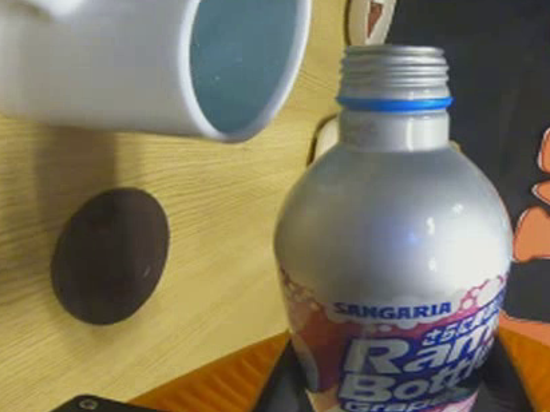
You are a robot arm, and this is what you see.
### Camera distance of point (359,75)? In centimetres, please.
9.8cm

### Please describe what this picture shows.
A silver Sangaria bottle with a colourful label stands in front of a pale wooden surface, on which there are a white mug with a blue-green interior and a dark brown oval object, while orange and black parts are visible along the edges.

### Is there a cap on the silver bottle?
No, the bottle has no cap on it.

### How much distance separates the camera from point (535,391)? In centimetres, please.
8.9cm

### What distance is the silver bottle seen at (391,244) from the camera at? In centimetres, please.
9.4cm

